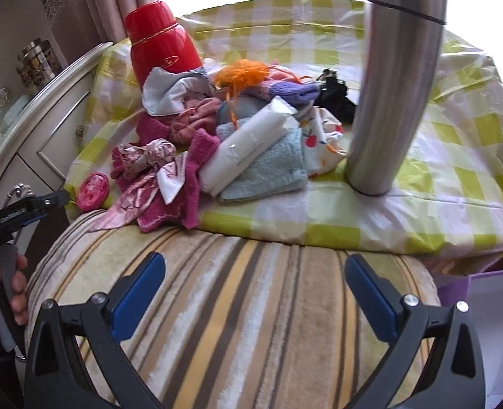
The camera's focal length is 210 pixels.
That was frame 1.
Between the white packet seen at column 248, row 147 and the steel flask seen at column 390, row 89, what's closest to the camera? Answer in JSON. {"result": "steel flask"}
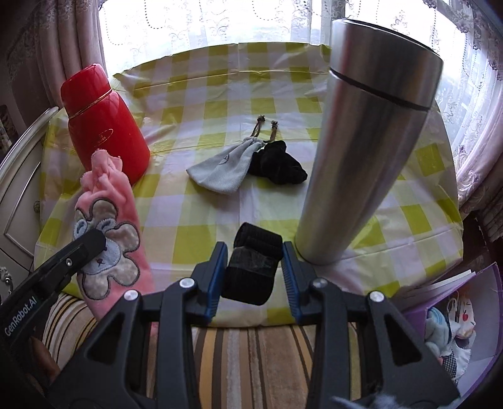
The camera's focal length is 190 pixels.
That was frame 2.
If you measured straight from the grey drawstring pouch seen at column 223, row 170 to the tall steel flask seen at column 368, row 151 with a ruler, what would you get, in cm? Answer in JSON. {"result_cm": 22.0}
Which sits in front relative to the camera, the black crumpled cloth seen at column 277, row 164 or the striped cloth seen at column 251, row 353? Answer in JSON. {"result": "striped cloth"}
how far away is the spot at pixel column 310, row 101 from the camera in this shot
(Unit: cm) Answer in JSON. {"result_cm": 42.9}
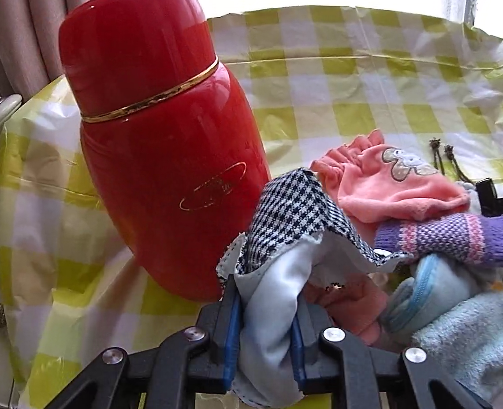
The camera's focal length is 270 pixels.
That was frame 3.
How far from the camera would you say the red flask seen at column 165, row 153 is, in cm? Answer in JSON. {"result_cm": 13.6}
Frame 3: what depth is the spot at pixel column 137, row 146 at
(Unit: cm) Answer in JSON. {"result_cm": 13.2}
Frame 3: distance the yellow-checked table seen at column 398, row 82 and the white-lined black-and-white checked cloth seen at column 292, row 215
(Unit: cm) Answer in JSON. {"result_cm": 38.7}
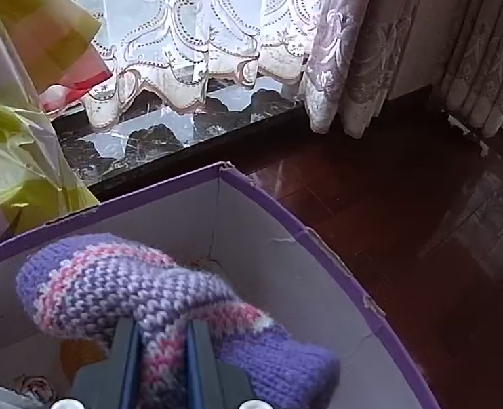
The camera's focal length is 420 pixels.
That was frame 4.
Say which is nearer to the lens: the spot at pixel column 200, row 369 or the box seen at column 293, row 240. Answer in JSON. {"result": "spot at pixel column 200, row 369"}
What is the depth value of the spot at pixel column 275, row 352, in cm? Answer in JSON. {"result_cm": 11.9}
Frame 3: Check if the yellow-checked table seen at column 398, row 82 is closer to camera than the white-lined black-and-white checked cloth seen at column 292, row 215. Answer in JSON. {"result": false}
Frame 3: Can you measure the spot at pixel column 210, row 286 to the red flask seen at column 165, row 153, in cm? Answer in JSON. {"result_cm": 11.5}
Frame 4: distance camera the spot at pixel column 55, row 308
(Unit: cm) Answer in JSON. {"result_cm": 12.0}
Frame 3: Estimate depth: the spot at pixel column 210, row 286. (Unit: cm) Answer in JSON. {"result_cm": 20.5}
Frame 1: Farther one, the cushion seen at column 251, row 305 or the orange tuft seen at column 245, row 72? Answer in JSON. {"result": "orange tuft"}
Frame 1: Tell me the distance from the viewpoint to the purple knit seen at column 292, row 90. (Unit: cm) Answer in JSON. {"result_cm": 23.1}
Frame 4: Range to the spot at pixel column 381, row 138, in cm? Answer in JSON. {"result_cm": 143.3}
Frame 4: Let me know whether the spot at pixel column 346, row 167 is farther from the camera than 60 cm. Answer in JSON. {"result": true}
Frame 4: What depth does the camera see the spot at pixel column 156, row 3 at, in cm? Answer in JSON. {"result_cm": 86.2}
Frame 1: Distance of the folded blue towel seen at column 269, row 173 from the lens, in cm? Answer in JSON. {"result_cm": 22.4}
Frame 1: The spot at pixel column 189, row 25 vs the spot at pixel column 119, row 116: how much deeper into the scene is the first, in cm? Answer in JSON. {"result_cm": 7.4}
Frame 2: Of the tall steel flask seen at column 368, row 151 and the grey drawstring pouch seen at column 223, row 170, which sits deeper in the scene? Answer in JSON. {"result": "grey drawstring pouch"}
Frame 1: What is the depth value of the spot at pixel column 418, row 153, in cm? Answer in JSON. {"result_cm": 22.8}
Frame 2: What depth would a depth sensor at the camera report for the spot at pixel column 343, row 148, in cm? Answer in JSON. {"result_cm": 9.6}
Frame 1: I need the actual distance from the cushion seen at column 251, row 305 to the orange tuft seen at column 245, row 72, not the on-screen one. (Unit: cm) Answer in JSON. {"result_cm": 26.6}
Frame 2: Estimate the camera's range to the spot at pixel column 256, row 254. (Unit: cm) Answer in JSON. {"result_cm": 11.2}
